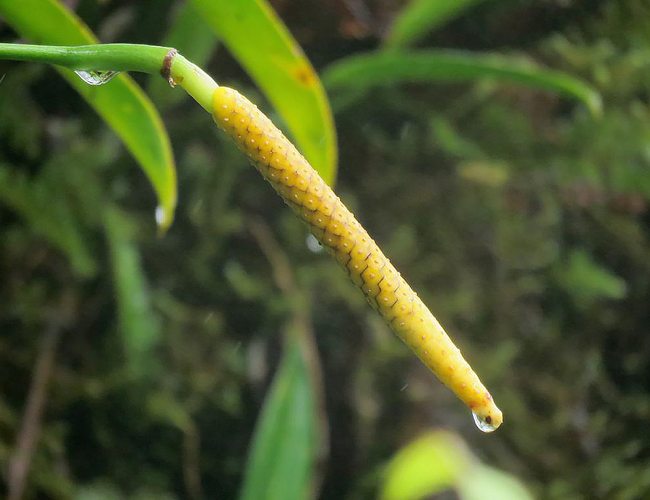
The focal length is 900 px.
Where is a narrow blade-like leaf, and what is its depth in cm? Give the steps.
Location: (454, 71)
Edges: (331, 65), (600, 97)
Size in the image = √((600 − 331)² + (97 − 65)²) = 271 px
Real size ≈ 5.8 cm
Depth = focal length × real size / size in the image = 900 × 5.8 / 271 = 19.3 cm
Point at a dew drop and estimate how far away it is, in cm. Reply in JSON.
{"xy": [96, 76], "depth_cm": 11.0}
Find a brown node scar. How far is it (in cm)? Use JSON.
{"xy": [168, 66], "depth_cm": 9.7}
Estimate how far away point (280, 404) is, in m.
0.18
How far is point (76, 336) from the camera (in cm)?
21.1
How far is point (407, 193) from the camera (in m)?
0.25
